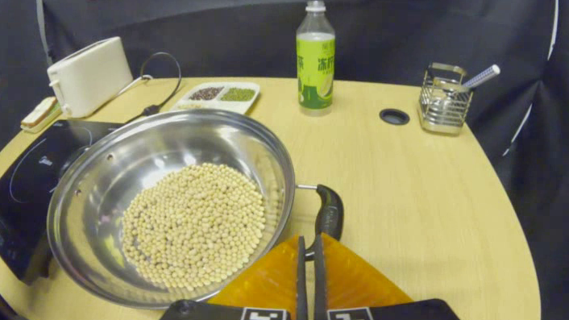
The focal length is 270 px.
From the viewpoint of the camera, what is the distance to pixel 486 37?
46.5cm

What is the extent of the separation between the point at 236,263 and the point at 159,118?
0.721 ft

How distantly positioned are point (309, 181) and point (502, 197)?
0.875 ft

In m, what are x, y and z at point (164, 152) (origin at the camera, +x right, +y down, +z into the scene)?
(-0.158, -0.008, 0.313)

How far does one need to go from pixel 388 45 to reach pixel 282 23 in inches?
11.18

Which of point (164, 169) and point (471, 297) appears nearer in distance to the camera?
point (471, 297)

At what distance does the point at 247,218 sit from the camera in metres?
0.255

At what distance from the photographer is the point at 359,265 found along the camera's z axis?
0.363 feet

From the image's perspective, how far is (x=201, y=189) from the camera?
0.286 m

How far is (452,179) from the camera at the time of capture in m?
0.293

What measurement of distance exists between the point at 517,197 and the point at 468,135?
551 mm

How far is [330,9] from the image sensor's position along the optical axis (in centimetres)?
53.2

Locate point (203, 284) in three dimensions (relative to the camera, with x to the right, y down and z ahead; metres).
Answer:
(-0.074, 0.127, 0.198)

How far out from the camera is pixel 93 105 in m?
0.507

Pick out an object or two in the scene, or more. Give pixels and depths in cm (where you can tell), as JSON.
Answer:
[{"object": "steel pot", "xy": [112, 180], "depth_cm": 27.3}, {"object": "green-labelled bottle", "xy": [315, 60], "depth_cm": 36.9}, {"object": "rounded wooden worktop", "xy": [434, 229], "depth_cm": 24.1}, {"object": "wire utensil holder", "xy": [443, 105]}, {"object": "dark long handle", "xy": [327, 217]}]

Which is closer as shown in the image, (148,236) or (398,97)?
(148,236)

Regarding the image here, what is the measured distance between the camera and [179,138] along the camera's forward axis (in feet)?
1.029

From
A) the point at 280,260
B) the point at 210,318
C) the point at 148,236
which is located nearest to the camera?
the point at 210,318
